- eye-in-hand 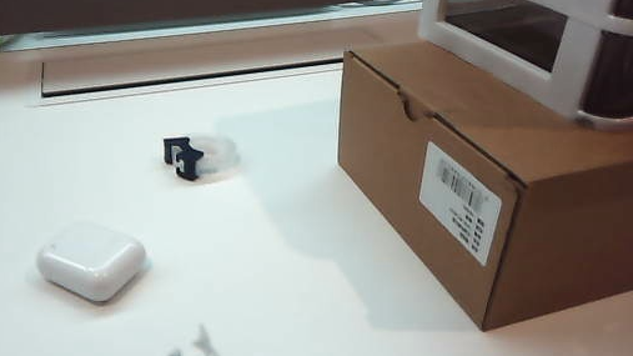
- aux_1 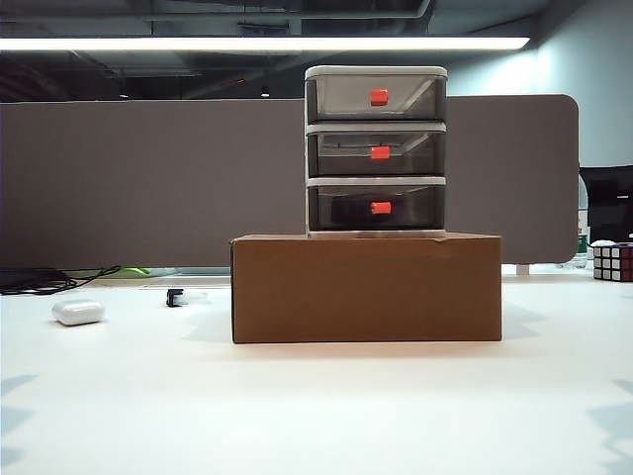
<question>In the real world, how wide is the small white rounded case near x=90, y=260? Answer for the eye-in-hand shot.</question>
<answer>53 mm</answer>
